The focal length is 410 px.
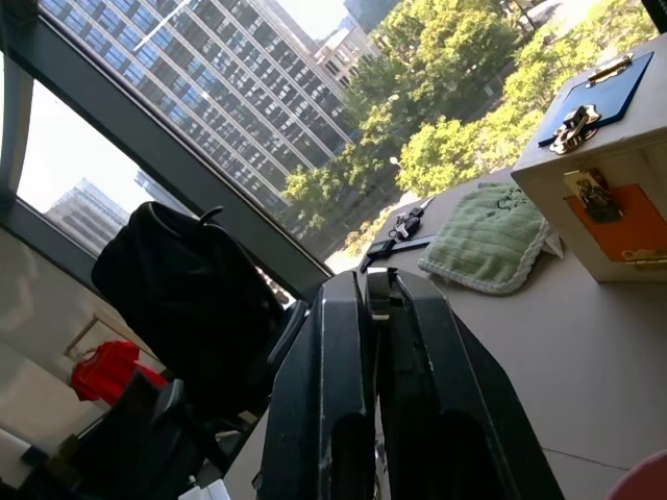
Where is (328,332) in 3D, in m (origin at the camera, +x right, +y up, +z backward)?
(0.000, -0.014, -0.071)

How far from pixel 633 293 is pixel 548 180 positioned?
114 millimetres

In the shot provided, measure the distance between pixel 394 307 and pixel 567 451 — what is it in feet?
0.865

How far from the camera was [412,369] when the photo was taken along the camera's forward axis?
67mm

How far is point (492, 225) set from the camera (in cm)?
45.3

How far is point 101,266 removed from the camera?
92.7 cm

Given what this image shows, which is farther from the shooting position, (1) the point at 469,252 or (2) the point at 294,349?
(1) the point at 469,252

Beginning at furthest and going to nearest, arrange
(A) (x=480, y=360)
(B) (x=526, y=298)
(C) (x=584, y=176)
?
(B) (x=526, y=298)
(C) (x=584, y=176)
(A) (x=480, y=360)

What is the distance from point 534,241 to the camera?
40.3 cm

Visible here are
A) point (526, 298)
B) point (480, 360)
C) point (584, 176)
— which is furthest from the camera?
point (526, 298)

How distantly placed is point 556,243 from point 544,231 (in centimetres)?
1.5

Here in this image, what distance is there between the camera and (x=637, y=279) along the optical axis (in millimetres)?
309

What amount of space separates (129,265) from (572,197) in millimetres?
888

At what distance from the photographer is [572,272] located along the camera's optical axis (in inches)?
14.53

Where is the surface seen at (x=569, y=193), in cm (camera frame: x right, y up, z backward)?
(16.4, 4.2, -28.1)

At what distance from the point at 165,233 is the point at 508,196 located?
72.7 cm

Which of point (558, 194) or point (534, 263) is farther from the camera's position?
point (534, 263)

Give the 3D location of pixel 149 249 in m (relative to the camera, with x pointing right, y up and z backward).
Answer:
(-0.400, 0.010, -0.915)

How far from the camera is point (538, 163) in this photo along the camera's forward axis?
0.922ft

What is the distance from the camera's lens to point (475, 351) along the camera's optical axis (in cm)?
6.9

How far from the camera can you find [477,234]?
1.524 feet

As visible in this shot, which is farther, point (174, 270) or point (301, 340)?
point (174, 270)

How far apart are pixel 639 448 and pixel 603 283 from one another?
0.139 metres
